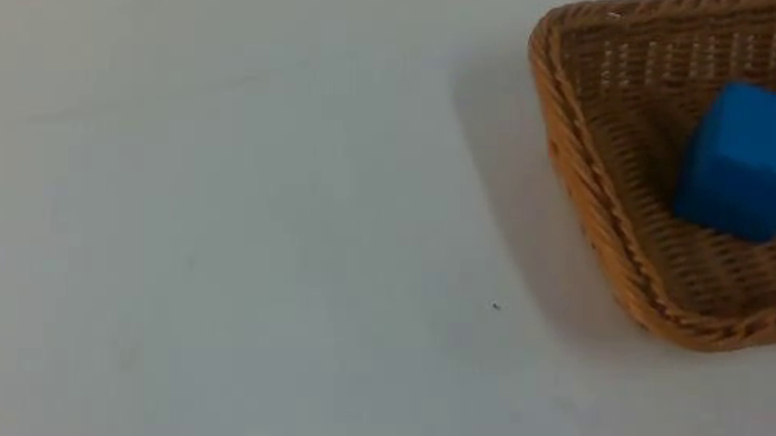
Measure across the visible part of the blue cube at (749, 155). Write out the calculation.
Real span ≈ 7.0 cm
Edge pixels: (727, 233), (768, 92)
Span in the image = √((768 − 727)² + (233 − 92)²) = 147 px
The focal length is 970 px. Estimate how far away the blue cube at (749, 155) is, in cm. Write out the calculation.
Distance = focal length × real span / span in the image = 970 × 7.0 / 147 = 46.2 cm
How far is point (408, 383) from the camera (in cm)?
46.3
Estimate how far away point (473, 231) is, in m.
0.51
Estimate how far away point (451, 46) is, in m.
0.57
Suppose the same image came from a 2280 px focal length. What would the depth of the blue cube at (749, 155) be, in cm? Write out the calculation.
Distance = focal length × real span / span in the image = 2280 × 7.0 / 147 = 108.6 cm
